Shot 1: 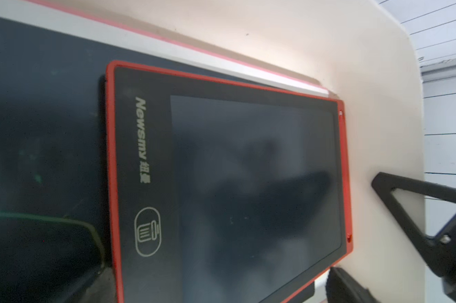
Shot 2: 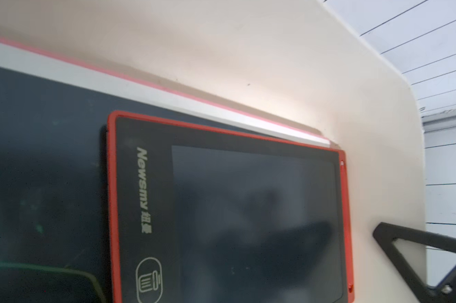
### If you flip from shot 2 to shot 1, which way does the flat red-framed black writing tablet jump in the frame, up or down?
up

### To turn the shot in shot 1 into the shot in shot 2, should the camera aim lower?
no

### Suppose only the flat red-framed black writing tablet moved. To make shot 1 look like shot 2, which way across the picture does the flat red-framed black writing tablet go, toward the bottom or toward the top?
toward the bottom

